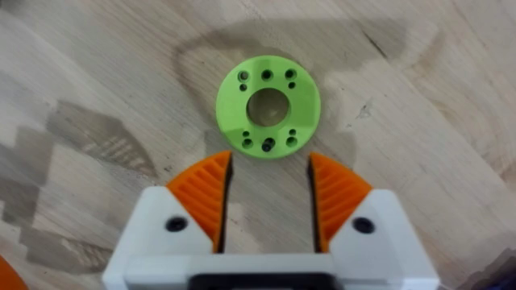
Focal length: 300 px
The z-distance from the camera to the lime-green disc is 0.24 m.
To grasp the lime-green disc, the gripper must open about 0.09 m.
